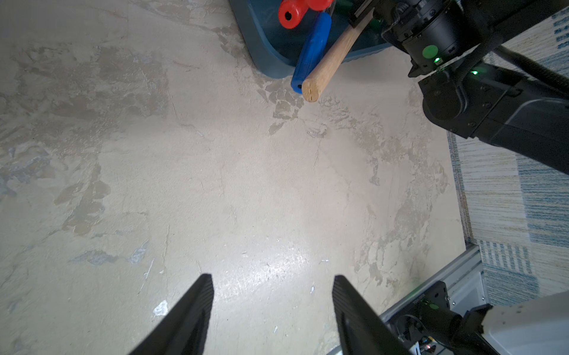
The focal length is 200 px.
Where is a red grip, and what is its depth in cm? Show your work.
Position in the image: (289, 20)
Edges: (278, 14), (304, 14)
Apparent span = 304 − 278 = 26 px
True span ≈ 2.7 cm
Distance = focal length × true span ÷ apparent span = 200 × 2.7 ÷ 26 = 20.8 cm
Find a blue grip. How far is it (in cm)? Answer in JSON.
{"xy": [313, 49], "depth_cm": 25.4}
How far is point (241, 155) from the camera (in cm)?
29.7
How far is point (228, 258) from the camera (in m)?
0.28
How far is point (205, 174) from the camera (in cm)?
27.3
